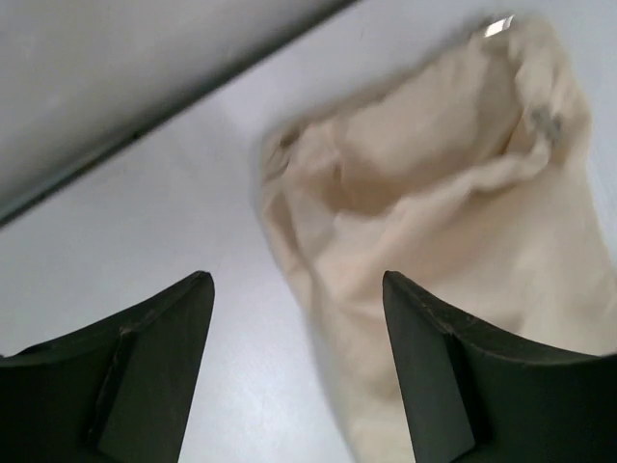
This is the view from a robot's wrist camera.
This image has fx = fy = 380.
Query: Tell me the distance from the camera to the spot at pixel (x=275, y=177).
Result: 25.5 cm
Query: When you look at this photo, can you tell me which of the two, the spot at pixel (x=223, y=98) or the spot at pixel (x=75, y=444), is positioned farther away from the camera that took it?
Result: The spot at pixel (x=223, y=98)
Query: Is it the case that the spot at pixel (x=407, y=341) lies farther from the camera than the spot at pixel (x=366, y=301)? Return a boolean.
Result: False
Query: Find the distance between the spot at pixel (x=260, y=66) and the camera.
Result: 24.2 cm
